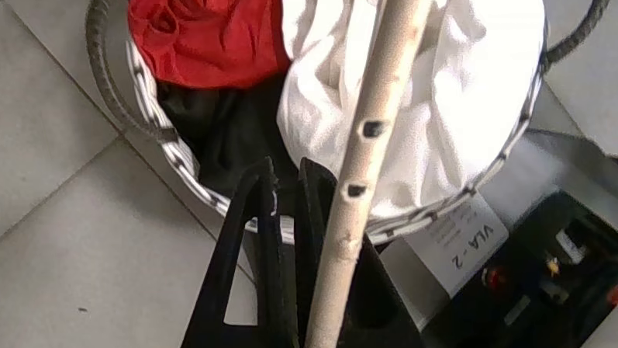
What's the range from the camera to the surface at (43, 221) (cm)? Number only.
64.9

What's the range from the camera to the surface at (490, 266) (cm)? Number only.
59.1

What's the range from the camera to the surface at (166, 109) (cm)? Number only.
40.8

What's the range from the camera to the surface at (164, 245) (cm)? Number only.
71.1

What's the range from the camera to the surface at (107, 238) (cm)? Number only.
68.0

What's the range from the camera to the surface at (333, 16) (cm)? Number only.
37.7

